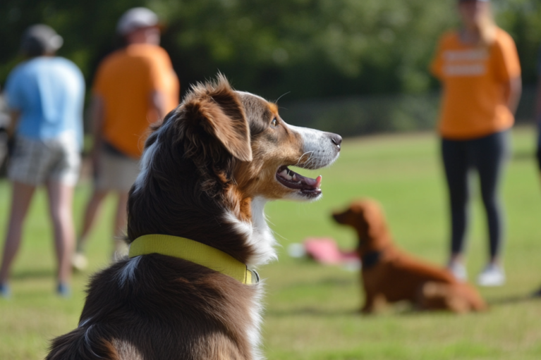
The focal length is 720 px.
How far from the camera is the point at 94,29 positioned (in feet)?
120

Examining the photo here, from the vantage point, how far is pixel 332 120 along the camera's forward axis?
39.7 m

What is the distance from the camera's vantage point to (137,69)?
24.7 ft

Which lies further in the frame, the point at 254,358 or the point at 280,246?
the point at 280,246

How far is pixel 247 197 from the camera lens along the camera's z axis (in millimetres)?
3062

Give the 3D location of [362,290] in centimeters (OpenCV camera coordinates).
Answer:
(91, 110, 714)

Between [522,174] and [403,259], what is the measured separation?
45.4ft

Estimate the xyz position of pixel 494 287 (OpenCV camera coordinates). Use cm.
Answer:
(229, 110, 729)

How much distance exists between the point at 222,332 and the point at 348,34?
135 feet

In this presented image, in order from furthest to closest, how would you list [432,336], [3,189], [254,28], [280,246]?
[254,28] > [3,189] > [432,336] > [280,246]

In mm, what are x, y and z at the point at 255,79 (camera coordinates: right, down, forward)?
(-935, -6443, 46664)

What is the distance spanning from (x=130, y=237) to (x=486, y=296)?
16.1 feet

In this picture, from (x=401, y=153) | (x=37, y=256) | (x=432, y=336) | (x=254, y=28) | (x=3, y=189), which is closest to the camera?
(x=432, y=336)

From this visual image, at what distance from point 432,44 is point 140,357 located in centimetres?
4601

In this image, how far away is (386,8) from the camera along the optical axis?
4225 cm

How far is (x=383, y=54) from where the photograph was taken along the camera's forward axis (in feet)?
145

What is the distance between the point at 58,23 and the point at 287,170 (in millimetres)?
36176

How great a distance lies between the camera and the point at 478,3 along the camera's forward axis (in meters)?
7.26

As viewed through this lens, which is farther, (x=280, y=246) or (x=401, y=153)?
(x=401, y=153)

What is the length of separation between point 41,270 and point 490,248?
528cm

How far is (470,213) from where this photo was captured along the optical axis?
759 centimetres

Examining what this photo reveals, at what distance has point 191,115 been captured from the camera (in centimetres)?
282

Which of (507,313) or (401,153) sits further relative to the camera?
(401,153)
